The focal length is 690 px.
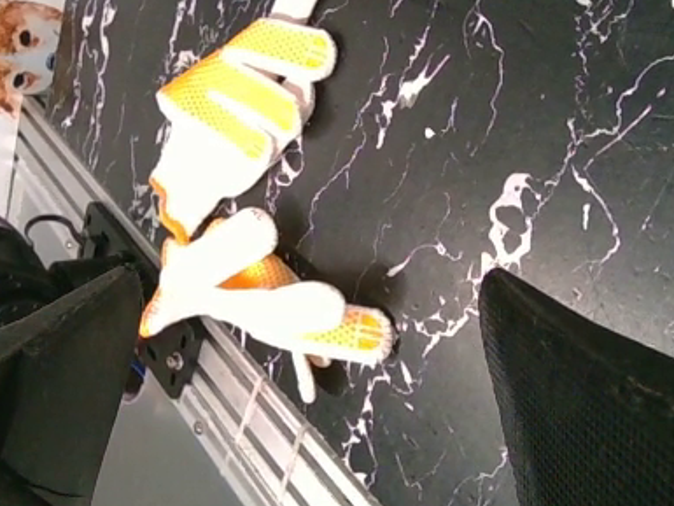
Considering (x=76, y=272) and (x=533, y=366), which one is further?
(x=76, y=272)

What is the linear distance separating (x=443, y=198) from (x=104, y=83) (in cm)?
39.1

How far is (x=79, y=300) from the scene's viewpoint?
0.12 meters

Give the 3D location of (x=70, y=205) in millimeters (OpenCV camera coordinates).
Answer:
(-261, -47, 666)

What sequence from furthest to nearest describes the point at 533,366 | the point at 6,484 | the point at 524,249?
the point at 524,249 → the point at 533,366 → the point at 6,484

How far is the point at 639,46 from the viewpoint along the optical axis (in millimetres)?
263

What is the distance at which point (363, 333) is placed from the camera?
370 millimetres

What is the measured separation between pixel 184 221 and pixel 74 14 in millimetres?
294

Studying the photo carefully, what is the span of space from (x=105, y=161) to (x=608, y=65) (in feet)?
1.52

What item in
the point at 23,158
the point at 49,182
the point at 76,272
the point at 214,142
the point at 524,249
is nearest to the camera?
the point at 524,249

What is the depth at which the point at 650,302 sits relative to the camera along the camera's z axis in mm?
271

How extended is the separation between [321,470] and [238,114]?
0.22 m

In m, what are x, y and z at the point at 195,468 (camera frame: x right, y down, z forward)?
(-0.107, 0.162, 0.530)

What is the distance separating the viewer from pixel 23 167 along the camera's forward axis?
75.7cm

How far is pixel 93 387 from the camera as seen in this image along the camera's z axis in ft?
0.39

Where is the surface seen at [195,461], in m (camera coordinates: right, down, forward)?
(-0.107, 0.156, 0.530)

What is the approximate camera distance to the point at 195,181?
0.48 metres

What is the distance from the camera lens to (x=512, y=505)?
0.33 m

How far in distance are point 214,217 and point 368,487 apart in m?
0.21

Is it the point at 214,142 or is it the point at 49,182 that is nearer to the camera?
the point at 214,142

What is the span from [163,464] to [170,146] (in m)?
0.26

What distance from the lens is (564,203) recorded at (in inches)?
11.51

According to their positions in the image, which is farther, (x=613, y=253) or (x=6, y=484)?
(x=613, y=253)
